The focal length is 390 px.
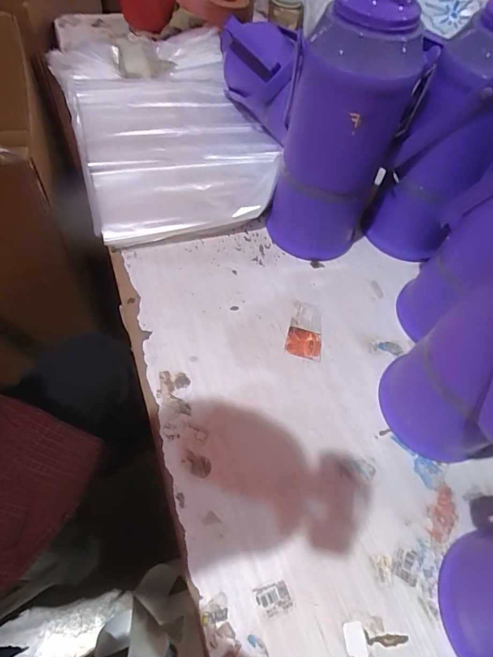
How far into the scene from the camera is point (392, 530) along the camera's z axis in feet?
1.551

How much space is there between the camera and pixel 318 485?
48.8cm

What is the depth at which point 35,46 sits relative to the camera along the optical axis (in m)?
0.984

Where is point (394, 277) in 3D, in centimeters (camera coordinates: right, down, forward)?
(25.7, -8.9, 68.1)

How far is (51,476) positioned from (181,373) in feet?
0.691

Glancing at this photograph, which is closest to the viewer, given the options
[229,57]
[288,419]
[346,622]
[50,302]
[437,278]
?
[346,622]

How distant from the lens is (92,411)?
530 millimetres

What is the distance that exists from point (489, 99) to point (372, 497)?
50.9 centimetres

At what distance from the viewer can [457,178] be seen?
581mm

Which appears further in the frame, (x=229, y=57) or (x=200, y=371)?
(x=229, y=57)

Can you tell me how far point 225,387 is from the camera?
0.545 metres

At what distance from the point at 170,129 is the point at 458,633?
0.883 meters

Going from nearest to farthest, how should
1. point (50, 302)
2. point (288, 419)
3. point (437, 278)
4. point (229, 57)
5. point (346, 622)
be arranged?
point (346, 622) < point (288, 419) < point (437, 278) < point (229, 57) < point (50, 302)

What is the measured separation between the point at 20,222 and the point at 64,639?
95.0cm

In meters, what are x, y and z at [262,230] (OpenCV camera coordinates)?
(0.028, -0.176, 0.705)

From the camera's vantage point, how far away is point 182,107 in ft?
2.670

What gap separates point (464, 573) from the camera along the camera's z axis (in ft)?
1.439

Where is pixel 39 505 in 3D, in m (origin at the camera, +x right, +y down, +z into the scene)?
(-0.269, 0.230, 0.510)

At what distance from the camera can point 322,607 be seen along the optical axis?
423mm

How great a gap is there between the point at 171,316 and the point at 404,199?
0.420m

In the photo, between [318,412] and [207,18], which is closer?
[318,412]

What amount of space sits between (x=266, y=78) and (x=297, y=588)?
2.723 feet

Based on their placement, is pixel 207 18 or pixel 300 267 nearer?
pixel 300 267
